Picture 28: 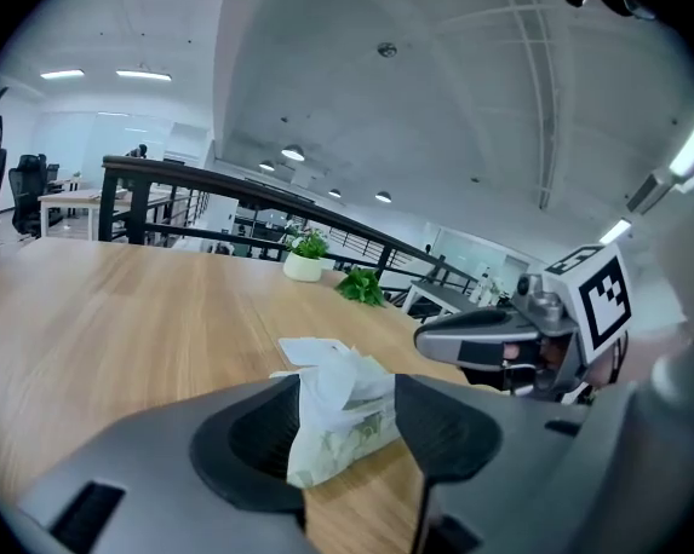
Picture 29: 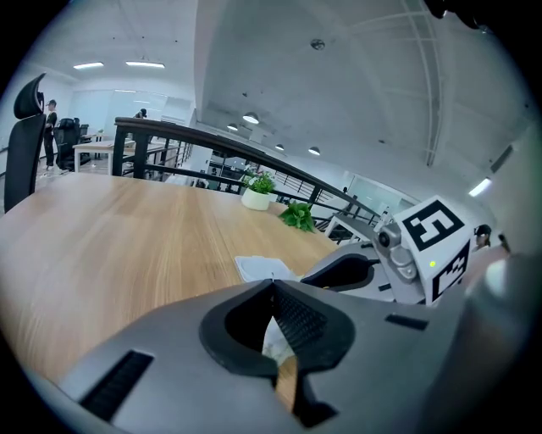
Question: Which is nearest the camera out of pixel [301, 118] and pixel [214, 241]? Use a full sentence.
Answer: Between pixel [301, 118] and pixel [214, 241], the one that comes first in depth is pixel [214, 241].

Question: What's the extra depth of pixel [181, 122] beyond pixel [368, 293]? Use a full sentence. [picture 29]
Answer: Seen from the camera, pixel [181, 122] lies further off than pixel [368, 293] by about 3275 mm.

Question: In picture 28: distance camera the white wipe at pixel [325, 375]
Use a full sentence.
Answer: The distance between the lens and the white wipe at pixel [325, 375] is 153 mm.

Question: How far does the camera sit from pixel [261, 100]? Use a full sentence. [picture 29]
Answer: Pixel [261, 100] is at a depth of 3540 mm.

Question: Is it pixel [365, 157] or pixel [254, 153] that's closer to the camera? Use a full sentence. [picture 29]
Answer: Of pixel [365, 157] and pixel [254, 153], the one in front from the camera's view is pixel [254, 153].

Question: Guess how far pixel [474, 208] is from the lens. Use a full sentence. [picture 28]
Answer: Pixel [474, 208] sits 4563 mm from the camera.

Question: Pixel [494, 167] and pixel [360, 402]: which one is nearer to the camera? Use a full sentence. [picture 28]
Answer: When pixel [494, 167] and pixel [360, 402] are compared by distance to the camera, the closer is pixel [360, 402].

